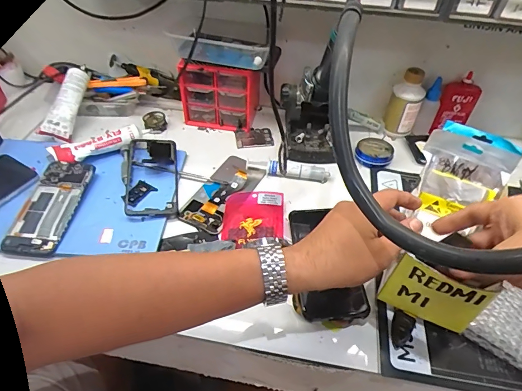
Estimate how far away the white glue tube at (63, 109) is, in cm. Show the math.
Edge pixels: (77, 67), (55, 138)
Physical size ≈ 13.3 cm
Size in pixels = √((77 - 55)² + (138 - 67)²) = 74 px
Focal length ≈ 370 px
Distance from the camera = focal length × physical size / size in pixels = 370 × 13.3 / 74 = 66.5 cm
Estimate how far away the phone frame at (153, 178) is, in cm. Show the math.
Edge pixels: (153, 139), (153, 217)
Physical size ≈ 11.9 cm
Size in pixels = 217 - 139 = 78 px
Distance from the camera = focal length × physical size / size in pixels = 370 × 11.9 / 78 = 56.4 cm
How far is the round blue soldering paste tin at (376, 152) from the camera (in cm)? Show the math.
Edge pixels: (354, 152), (394, 152)
Physical size ≈ 6.8 cm
Size in pixels = 394 - 354 = 40 px
Distance from the camera = focal length × physical size / size in pixels = 370 × 6.8 / 40 = 62.9 cm
